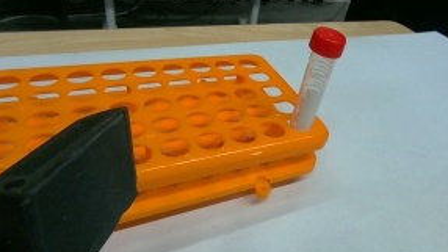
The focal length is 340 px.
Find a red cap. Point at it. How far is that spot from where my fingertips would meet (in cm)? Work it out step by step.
Where the fingertips would meet: pixel (296, 131), depth ~ 11.4 cm
Red cap: pixel (326, 41), depth ~ 20.0 cm
Forward = object depth - fingertip depth = 20.0 - 11.4 = 8.6 cm
Right of the fingertips ~ 2.5 cm
Down from the fingertips ~ -4.7 cm
Distance = sqrt(forward**2 + right**2 + down**2) = sqrt(8.6**2 + 2.5**2 + (-4.7)**2) = 10.1 cm
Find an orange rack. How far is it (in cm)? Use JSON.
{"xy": [220, 147], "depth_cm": 21.7}
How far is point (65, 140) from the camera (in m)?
0.068
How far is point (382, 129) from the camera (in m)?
0.347
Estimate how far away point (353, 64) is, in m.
0.457
